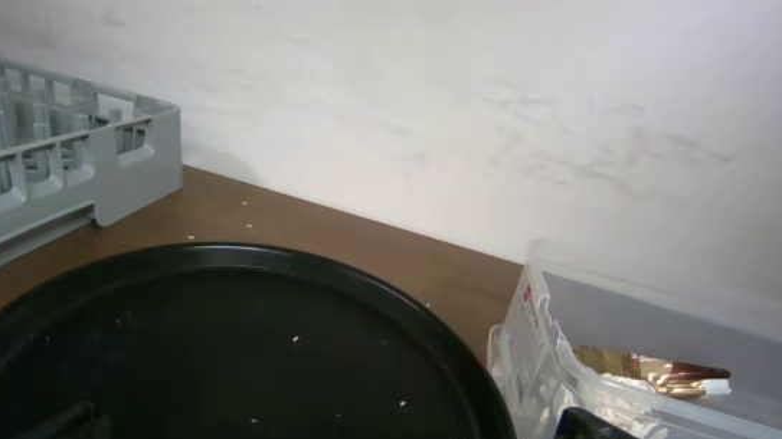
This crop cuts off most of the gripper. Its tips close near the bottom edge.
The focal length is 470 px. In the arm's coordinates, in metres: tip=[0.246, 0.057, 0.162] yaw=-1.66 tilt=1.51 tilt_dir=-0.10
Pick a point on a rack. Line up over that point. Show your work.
Rack: at (61, 144)
Going straight down, the gripper lands: below the picture
Error right in the picture ≈ -0.230 m
Error up in the picture ≈ 0.340 m
Picture right, in the arm's axes = (cos(yaw), sin(yaw)) = (cos(-1.66), sin(-1.66)) = (-0.089, -0.996)
Picture up, in the arm's axes = (-sin(yaw), cos(yaw)) = (0.996, -0.089)
Move = error right * picture right + error up * picture up = -0.230 * (-0.089, -0.996) + 0.340 * (0.996, -0.089) = (0.359, 0.199) m
New position = tip + move = (0.246, 0.057) + (0.359, 0.199) = (0.605, 0.256) m
Distance to move = sqrt(0.359^2 + 0.199^2) = 0.410 m
Lined up to begin with (within 0.02 m)? 0.410 >= 0.02, so no
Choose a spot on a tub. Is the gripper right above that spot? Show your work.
Tub: at (679, 331)
Going straight down, the gripper lands: below the picture
Error right in the picture ≈ 0.322 m
Error up in the picture ≈ 0.253 m
Picture right, in the arm's axes = (cos(yaw), sin(yaw)) = (cos(-1.66), sin(-1.66)) = (-0.089, -0.996)
Picture up, in the arm's axes = (-sin(yaw), cos(yaw)) = (0.996, -0.089)
Move = error right * picture right + error up * picture up = 0.322 * (-0.089, -0.996) + 0.253 * (0.996, -0.089) = (0.223, -0.343) m
New position = tip + move = (0.246, 0.057) + (0.223, -0.343) = (0.469, -0.286) m
Distance to move = sqrt(0.223^2 + (-0.343)^2) = 0.409 m
Lined up (within 0.02 m)? 0.409 >= 0.02, so no
